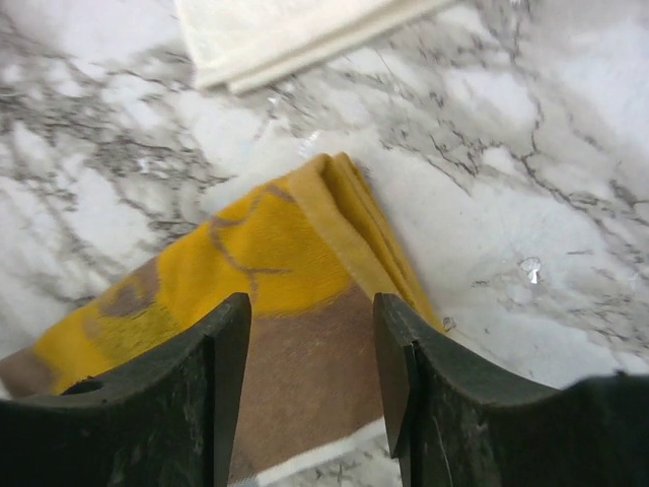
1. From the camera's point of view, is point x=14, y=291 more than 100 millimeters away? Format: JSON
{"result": true}
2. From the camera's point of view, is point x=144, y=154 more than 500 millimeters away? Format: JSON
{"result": false}
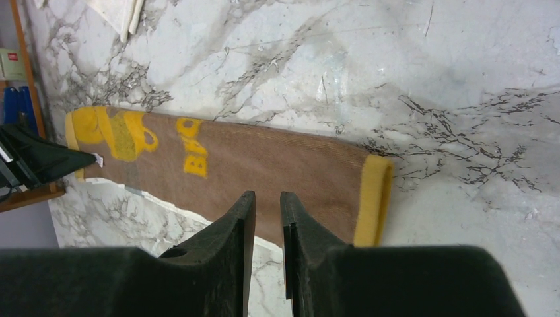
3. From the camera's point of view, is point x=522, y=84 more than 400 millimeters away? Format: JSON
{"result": false}
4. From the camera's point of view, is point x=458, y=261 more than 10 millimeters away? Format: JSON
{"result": true}
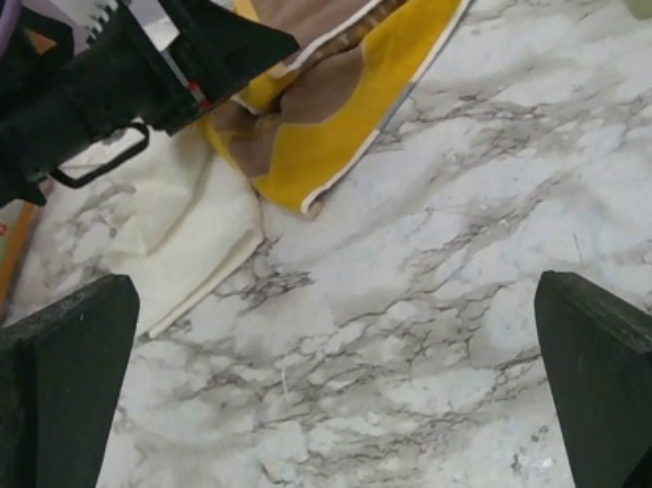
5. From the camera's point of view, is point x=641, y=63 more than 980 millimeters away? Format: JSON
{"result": false}
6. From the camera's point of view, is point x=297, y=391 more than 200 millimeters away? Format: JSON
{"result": true}
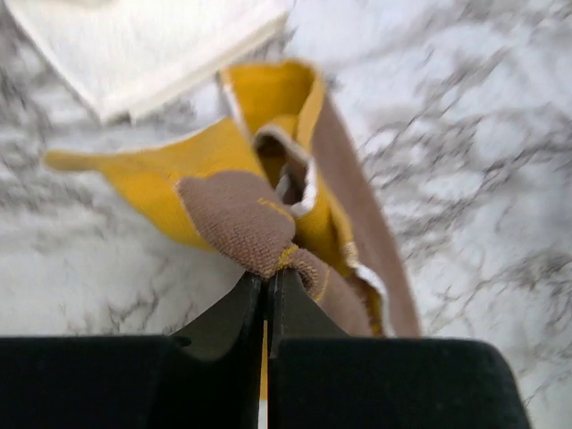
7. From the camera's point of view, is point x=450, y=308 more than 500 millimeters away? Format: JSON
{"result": false}
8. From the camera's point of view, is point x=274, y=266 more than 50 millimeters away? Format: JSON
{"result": true}
